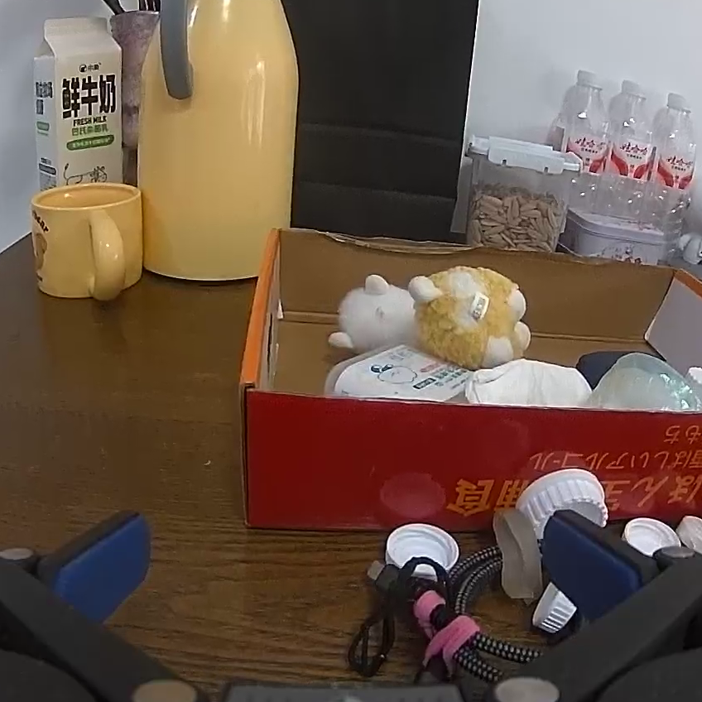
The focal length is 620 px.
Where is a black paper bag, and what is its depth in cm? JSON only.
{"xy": [382, 17], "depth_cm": 55.0}
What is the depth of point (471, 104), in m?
0.689
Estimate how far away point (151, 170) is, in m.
0.486
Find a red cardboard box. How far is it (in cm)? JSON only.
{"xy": [321, 462], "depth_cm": 24.5}
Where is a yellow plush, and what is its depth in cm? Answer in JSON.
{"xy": [468, 309], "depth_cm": 30.3}
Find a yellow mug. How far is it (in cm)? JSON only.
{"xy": [83, 227], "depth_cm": 43.7}
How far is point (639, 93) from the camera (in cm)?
65.1
